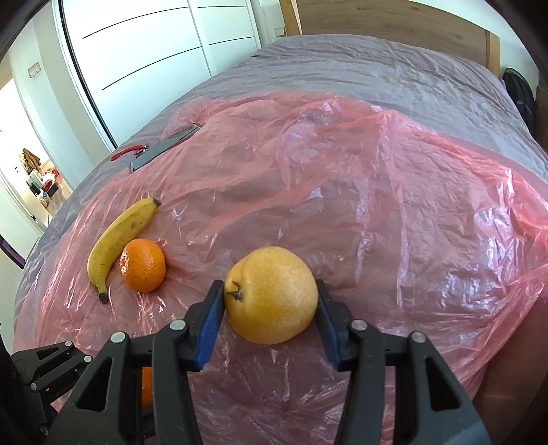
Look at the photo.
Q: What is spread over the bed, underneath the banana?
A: A see-through pinkish-red plastic sheet is spread over the bed under the banana.
Q: Let me know the depth of the point near (x=271, y=294).
A: 8.7 centimeters
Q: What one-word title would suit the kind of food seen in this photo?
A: Fruit
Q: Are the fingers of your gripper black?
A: Yes, my gripper's fingers are black.
Q: is the spot at (x=369, y=334) nearer to camera compared to the spot at (x=197, y=167)
A: yep
